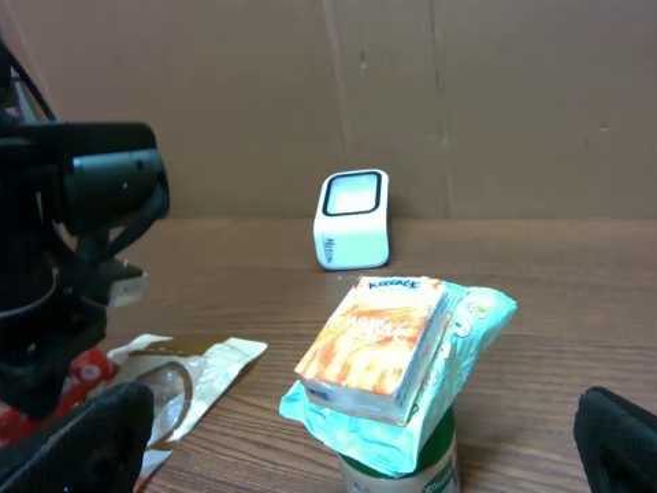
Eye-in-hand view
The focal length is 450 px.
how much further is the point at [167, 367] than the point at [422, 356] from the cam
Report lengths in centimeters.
23.2
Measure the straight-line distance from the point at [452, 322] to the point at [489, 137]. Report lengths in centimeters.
40.6
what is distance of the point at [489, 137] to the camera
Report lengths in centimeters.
56.1
